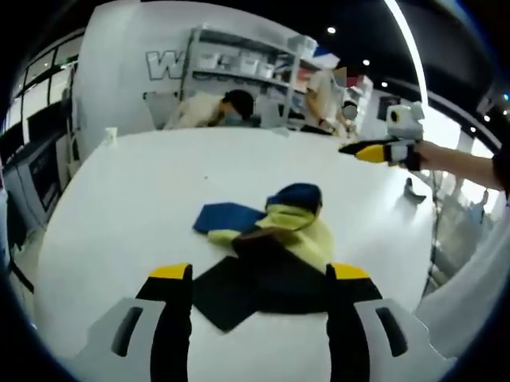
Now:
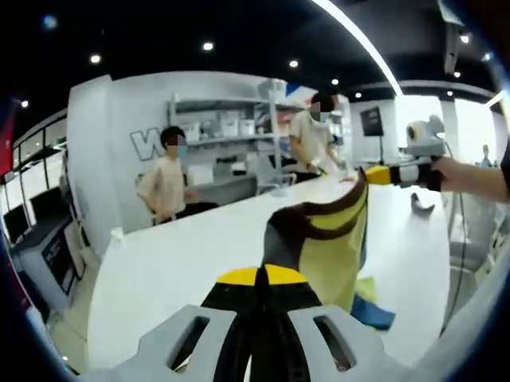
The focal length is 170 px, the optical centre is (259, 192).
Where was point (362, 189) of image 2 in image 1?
moved
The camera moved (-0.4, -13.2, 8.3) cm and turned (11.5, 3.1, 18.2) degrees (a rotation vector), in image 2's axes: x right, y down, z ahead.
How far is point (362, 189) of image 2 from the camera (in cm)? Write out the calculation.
In image 1: it moved, so can't triangulate
Depth by eye ≈ 18.2 cm
